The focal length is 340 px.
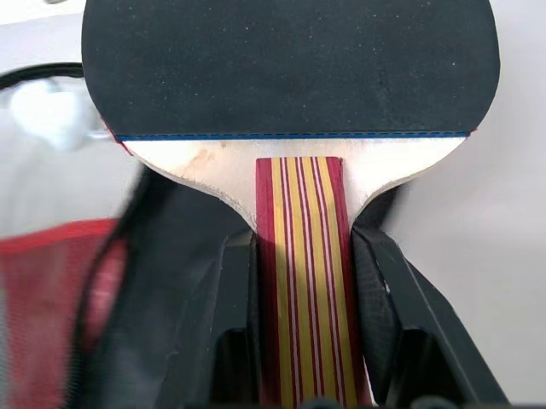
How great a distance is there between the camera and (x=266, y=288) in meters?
0.079

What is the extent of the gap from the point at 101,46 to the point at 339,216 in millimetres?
96

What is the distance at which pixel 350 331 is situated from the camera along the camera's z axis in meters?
0.077

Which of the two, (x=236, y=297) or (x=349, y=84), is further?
(x=349, y=84)

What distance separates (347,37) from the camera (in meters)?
0.115

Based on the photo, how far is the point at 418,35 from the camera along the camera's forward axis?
0.116 m

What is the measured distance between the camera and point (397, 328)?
6.1cm

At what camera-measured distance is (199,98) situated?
4.39 inches

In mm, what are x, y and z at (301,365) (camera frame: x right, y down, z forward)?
(7, 36, 73)

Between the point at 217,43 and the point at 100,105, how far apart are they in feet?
0.147

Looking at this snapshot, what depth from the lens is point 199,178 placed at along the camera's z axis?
0.339 feet

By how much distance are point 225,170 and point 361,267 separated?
50 millimetres

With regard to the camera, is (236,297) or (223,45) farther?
(223,45)

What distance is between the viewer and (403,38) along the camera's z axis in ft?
0.380

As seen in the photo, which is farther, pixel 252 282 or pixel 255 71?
pixel 255 71

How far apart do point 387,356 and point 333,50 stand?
0.318 feet

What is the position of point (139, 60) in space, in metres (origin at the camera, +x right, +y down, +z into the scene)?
(-0.043, -0.048, 0.110)

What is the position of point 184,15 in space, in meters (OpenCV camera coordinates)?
(-0.029, -0.066, 0.115)

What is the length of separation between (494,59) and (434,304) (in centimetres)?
9.9

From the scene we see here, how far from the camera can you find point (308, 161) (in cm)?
10.0
